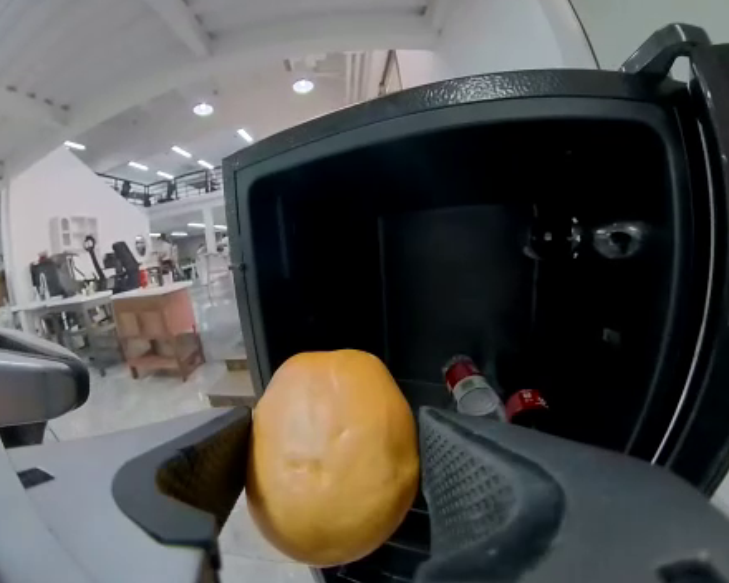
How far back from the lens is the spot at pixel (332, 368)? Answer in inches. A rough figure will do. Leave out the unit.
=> 3
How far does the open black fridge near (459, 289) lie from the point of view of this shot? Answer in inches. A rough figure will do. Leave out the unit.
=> 18
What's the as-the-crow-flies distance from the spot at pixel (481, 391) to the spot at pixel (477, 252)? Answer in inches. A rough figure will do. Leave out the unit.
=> 9
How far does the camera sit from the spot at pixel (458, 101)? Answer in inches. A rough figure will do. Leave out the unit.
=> 5
